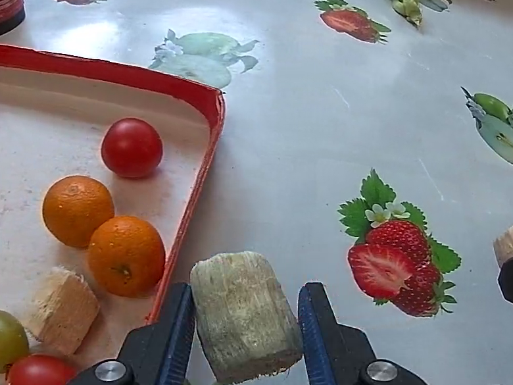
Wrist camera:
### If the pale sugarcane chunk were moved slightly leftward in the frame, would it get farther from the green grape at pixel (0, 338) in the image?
no

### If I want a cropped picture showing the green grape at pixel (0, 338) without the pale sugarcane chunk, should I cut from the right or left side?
right

